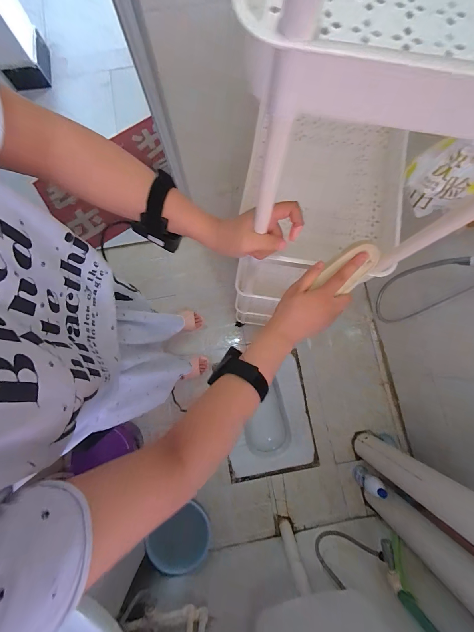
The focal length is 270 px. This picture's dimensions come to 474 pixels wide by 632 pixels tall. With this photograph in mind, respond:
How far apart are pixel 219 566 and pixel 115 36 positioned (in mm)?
2659

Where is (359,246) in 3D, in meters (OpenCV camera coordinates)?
(0.166, -0.095, 0.370)

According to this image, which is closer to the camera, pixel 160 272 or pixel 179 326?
pixel 179 326

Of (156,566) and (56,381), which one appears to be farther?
(156,566)

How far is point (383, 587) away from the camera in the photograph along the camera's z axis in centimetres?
77.7

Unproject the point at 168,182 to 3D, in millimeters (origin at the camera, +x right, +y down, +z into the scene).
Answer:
(-90, -175, 357)

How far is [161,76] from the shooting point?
726 mm

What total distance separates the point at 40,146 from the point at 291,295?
0.34m

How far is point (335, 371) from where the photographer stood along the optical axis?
4.287 feet

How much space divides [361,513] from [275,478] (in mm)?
351

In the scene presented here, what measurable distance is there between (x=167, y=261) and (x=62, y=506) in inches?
49.92

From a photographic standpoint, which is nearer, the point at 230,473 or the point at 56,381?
the point at 56,381

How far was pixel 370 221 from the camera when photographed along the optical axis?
1.540ft

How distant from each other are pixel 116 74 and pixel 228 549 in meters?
2.50

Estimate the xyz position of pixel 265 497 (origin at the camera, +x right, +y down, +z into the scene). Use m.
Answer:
(0.121, 0.768, 1.151)

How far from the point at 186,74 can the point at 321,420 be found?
132.3 cm

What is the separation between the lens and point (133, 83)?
5.369ft

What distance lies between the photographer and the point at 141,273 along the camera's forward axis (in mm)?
1353

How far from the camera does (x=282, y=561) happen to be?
0.94 metres

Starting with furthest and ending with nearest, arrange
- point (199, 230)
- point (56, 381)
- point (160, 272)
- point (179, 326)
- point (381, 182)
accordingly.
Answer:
1. point (160, 272)
2. point (179, 326)
3. point (381, 182)
4. point (199, 230)
5. point (56, 381)

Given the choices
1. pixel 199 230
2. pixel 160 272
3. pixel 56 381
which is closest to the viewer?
pixel 56 381

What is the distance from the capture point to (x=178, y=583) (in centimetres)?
92.2

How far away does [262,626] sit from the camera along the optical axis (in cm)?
69.9
